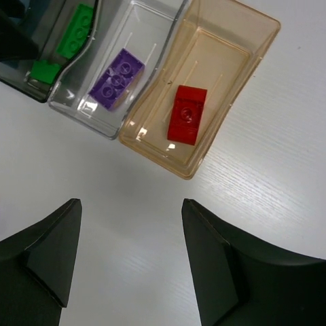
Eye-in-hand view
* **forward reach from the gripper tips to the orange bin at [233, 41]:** 21.2 centimetres
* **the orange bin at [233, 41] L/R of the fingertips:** Right
